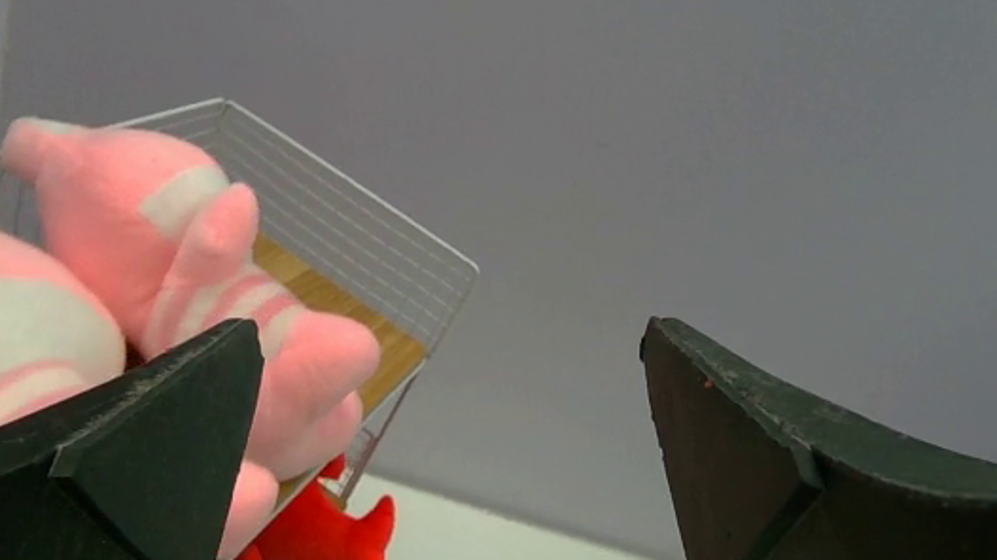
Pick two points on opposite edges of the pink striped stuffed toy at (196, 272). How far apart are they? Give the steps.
Real span ≈ 18.7 cm
Endpoints: (68, 126), (347, 445)
Span in the image = √((347 - 68)² + (445 - 126)²) = 424 px
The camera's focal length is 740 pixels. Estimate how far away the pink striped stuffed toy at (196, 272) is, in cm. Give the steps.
Distance = focal length · real span / span in the image = 740 · 18.7 / 424 = 32.6 cm
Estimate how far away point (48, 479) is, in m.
0.078
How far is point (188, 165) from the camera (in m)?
0.316
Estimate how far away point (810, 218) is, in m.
0.718
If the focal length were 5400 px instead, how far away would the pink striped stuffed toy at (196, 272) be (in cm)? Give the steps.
Distance = focal length · real span / span in the image = 5400 · 18.7 / 424 = 238.2 cm
